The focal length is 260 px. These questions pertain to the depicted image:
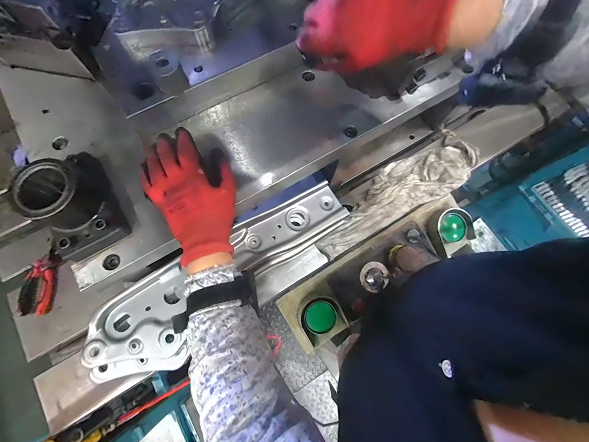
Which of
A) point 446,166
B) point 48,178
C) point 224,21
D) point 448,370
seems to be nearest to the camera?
point 448,370

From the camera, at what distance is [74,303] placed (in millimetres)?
567

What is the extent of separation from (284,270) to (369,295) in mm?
207

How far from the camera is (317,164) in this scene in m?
0.538

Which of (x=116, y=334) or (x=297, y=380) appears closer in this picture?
(x=116, y=334)

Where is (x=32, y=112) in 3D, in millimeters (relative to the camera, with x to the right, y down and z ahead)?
(-397, -164, 393)

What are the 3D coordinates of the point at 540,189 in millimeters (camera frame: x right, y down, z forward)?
(957, -122, 1011)

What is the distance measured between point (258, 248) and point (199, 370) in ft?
0.662

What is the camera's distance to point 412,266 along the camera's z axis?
1.964ft

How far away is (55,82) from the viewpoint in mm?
408

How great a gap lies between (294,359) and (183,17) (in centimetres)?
59.0

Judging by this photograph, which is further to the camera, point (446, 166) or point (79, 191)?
point (446, 166)

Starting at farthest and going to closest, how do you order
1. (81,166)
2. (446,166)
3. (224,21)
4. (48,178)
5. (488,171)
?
(488,171) → (446,166) → (224,21) → (81,166) → (48,178)

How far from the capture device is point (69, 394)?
0.520 m

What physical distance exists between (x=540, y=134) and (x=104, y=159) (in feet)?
3.528

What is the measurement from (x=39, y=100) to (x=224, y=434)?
528mm

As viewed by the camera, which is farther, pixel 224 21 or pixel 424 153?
pixel 424 153

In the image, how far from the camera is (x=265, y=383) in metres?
0.263

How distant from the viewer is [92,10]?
38.7cm

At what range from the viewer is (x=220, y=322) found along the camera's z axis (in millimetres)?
279

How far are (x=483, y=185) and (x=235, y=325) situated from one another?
3.756ft

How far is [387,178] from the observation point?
623 millimetres

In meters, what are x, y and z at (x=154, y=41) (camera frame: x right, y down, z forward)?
(-0.194, -0.249, 0.361)
